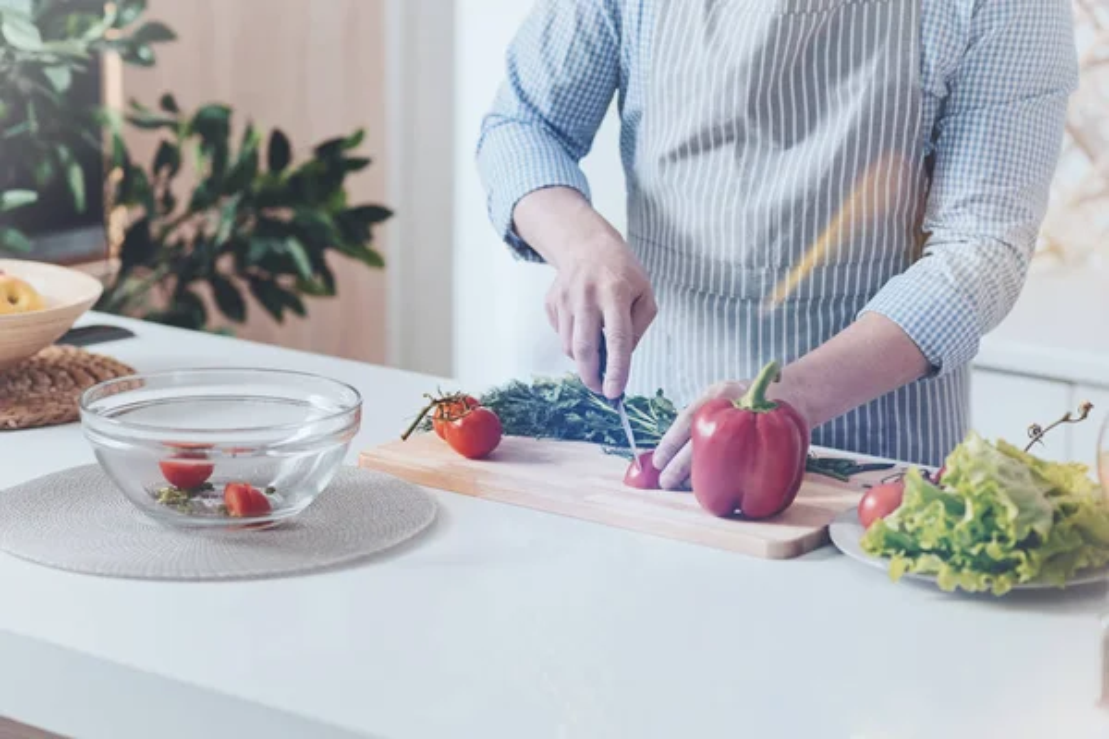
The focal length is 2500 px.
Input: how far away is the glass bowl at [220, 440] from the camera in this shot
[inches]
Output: Approx. 70.4 in.
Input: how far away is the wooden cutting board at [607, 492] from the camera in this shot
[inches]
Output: Approx. 75.1 in.
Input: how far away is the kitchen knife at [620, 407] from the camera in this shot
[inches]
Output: Approx. 78.6 in.
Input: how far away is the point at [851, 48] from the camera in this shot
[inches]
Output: Approx. 89.3 in.
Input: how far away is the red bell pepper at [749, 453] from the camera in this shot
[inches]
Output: Approx. 71.8 in.
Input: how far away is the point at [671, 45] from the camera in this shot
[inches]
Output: Approx. 91.8 in.
